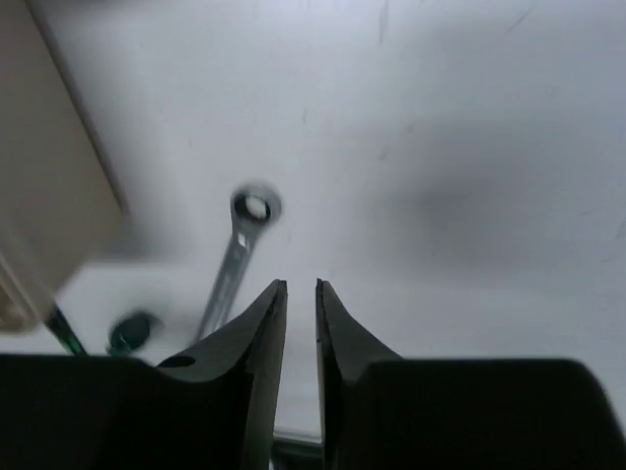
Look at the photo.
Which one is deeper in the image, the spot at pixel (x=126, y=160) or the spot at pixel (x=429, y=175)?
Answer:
spot at pixel (x=126, y=160)
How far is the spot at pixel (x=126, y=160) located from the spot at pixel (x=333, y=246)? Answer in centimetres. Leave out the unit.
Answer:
16.2
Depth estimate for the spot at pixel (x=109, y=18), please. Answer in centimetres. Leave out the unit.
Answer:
24.0
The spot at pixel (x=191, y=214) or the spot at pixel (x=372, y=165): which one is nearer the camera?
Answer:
spot at pixel (x=372, y=165)
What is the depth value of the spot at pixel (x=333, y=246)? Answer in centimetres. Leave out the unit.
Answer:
28.4
